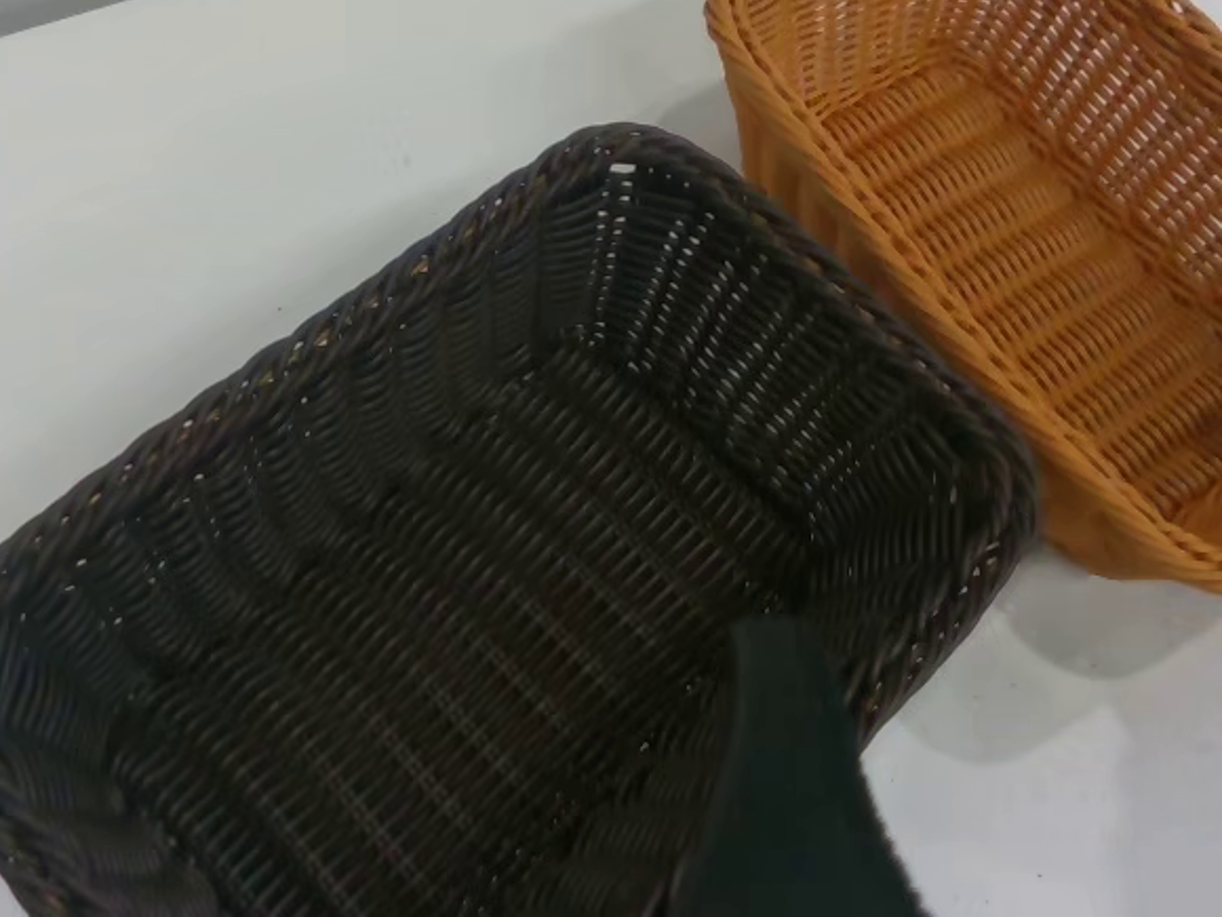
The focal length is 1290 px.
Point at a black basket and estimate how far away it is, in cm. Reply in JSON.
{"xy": [485, 601], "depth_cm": 46.3}
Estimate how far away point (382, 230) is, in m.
0.562
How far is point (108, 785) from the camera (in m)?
0.413
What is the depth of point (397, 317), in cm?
42.0
